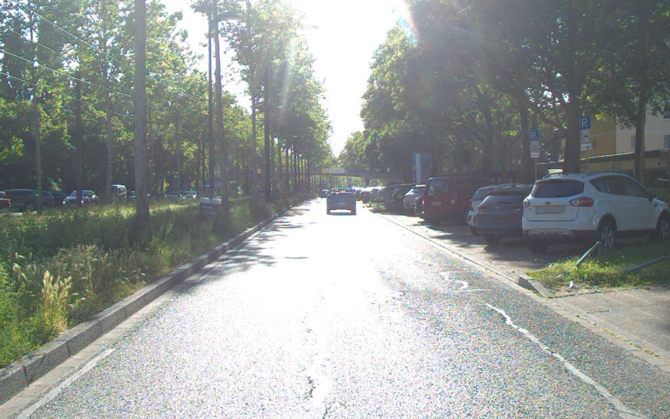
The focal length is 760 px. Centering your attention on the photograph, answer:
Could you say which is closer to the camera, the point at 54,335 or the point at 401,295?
the point at 54,335

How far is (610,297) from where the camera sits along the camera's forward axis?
10.6 metres

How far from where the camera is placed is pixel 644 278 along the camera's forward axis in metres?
11.5

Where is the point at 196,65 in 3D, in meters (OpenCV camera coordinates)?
(-14.28, -14.15, 78.36)

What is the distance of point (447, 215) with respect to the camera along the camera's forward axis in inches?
1156

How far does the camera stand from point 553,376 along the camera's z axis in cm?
643

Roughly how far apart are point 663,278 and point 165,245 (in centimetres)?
870

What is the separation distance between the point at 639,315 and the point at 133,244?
28.2 ft

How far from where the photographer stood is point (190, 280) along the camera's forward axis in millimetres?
12698

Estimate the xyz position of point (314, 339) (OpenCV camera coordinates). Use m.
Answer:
(-0.21, 1.28, 7.96)

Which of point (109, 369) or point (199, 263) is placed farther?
point (199, 263)

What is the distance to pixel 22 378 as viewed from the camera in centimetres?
584

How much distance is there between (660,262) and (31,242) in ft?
33.6

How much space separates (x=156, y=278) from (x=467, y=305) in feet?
15.6

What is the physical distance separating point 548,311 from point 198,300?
4.68 meters

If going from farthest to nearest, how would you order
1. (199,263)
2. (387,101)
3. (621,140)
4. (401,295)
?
1. (621,140)
2. (387,101)
3. (199,263)
4. (401,295)

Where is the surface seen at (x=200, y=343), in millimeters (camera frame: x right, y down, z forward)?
(-1334, 1264, 7646)

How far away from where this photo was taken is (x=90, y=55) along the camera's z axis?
163ft

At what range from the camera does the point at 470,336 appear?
8.10 meters

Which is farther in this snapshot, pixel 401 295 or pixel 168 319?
pixel 401 295

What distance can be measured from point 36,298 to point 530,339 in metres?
5.20

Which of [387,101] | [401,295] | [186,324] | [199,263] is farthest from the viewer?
[387,101]

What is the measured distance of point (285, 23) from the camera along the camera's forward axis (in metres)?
38.1
